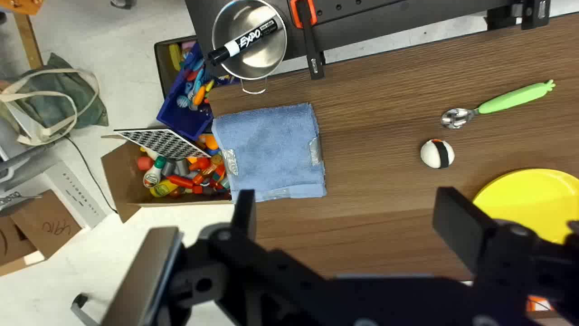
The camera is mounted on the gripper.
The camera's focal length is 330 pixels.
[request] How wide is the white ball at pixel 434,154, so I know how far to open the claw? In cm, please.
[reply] Best guess: 5.2 cm.
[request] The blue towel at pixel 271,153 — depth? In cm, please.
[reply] It's roughly 57.1 cm from the lens.
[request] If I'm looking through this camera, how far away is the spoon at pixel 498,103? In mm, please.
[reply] Estimated at 489 mm.
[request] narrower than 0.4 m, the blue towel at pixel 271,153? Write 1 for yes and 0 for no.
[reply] 1
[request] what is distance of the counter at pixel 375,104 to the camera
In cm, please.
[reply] That's 52.6 cm.
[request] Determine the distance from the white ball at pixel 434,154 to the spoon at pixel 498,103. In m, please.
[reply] They're about 0.113 m apart.
